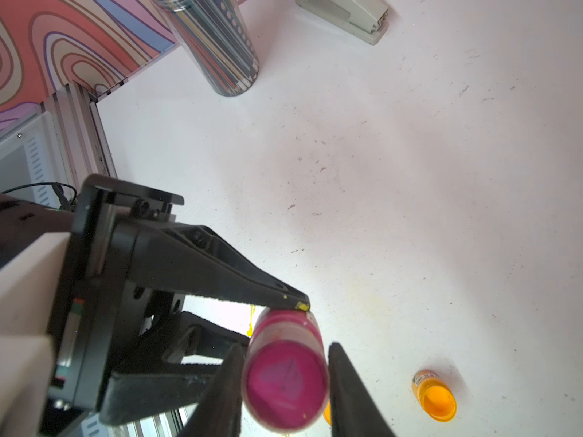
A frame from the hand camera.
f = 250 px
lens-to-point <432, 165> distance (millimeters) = 308
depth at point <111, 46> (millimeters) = 430
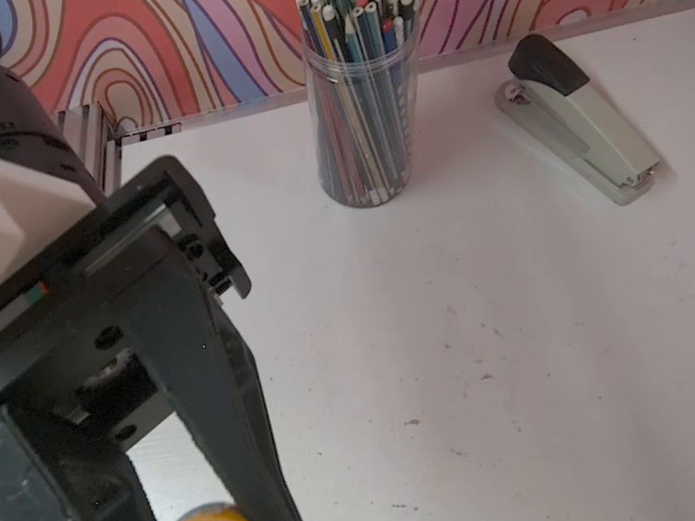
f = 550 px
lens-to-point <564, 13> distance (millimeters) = 663
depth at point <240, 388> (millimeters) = 130
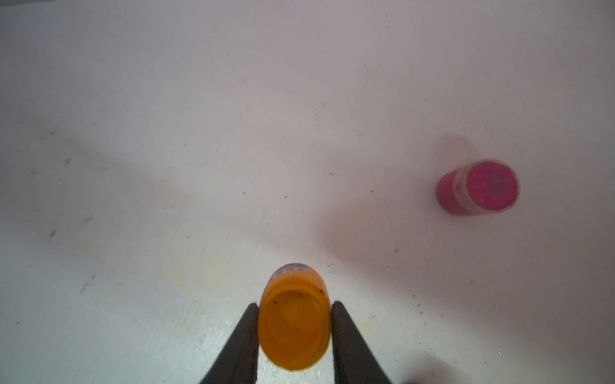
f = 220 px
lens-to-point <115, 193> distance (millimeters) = 195
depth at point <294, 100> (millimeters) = 195
